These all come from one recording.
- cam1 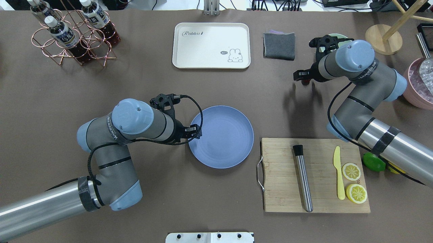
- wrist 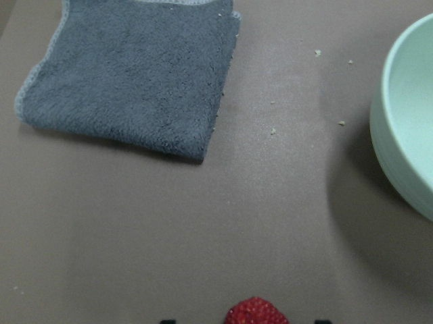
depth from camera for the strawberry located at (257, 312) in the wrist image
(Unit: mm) 145 mm
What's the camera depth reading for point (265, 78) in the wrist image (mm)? 221 mm
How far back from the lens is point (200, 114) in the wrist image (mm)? 197 mm
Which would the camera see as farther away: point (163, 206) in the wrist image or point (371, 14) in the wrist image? point (371, 14) in the wrist image
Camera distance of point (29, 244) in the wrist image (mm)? 179 mm
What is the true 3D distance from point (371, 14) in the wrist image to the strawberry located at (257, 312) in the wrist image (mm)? 231 mm
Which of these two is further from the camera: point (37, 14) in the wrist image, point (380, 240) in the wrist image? point (37, 14) in the wrist image
